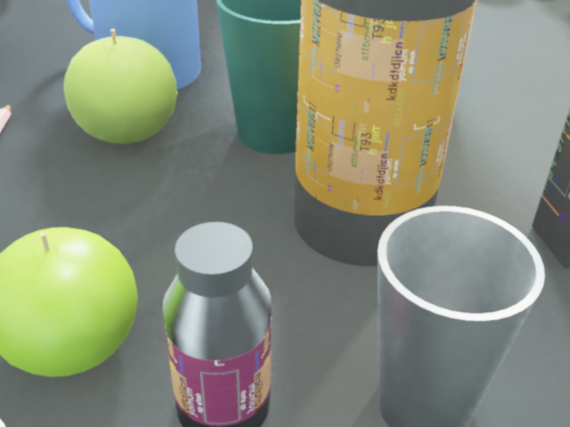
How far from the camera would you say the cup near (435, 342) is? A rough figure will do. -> about 0.27 m
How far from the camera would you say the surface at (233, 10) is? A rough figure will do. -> about 0.48 m
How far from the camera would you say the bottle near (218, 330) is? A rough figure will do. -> about 0.28 m
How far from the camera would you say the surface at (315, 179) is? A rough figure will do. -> about 0.39 m
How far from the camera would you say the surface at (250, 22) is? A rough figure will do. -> about 0.43 m
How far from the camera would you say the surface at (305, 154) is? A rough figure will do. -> about 0.39 m
